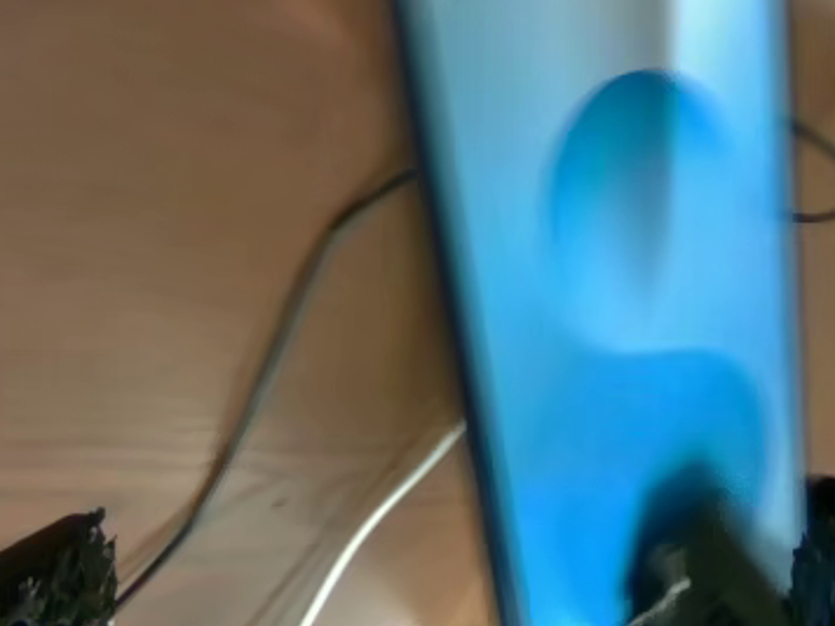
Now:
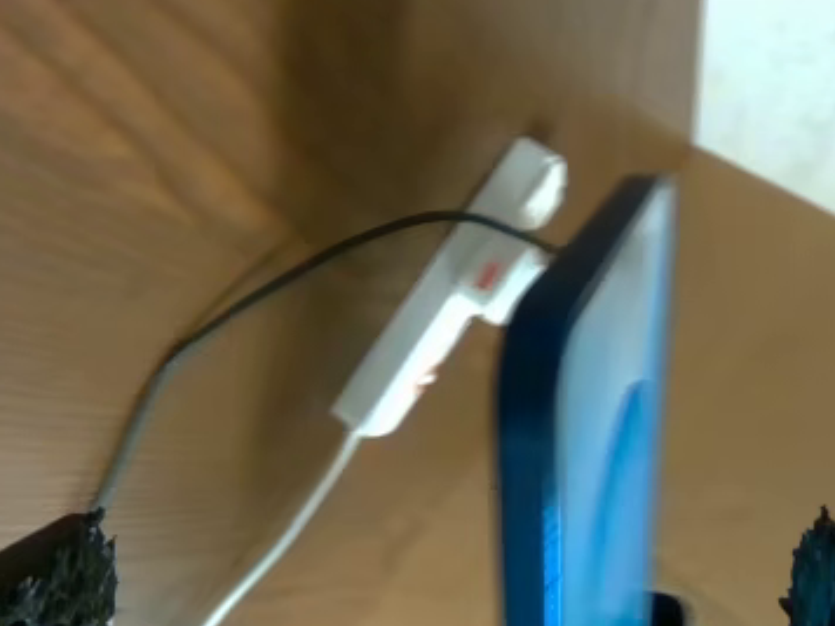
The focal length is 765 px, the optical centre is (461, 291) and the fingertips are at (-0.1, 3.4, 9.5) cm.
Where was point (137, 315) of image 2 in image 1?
[305, 168]
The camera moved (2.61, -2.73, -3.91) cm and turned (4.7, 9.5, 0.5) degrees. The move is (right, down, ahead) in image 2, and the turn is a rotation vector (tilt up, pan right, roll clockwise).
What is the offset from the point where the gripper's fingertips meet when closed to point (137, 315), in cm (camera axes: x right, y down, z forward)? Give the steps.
Match in image 1: (305, 168)
Lens distortion: small
With the camera's turn undone = (305, 168) rotated by (-4.7, -9.5, -0.5) degrees = (168, 229)
Disparity in y = 229 - 315 = -86 px
Pixels from centre = 229 - 291 = -62 px
Depth = (focal length · move down - pixels from centre · move ahead) / disparity = (765 · (-2.73) - (-62) · (-3.91)) / (-86) = (-2088.45 - 242.42) / (-86) = -2330.87 / (-86) = 27.1 cm
Right of the camera = (x - centre x) · depth / focal length = (137 - 461) · 27.1 / 765 = -11.5 cm
Down from the camera = (y - centre y) · depth / focal length = (315 - 291) · 27.1 / 765 = 0.9 cm
Offset = (right, down, depth) - fingertips = (-11.5, 0.9, 27.1) - (-0.1, 3.4, 9.5) = (-11.4, -2.5, 17.6) cm
If I closed now, would that point be between the fingertips? no
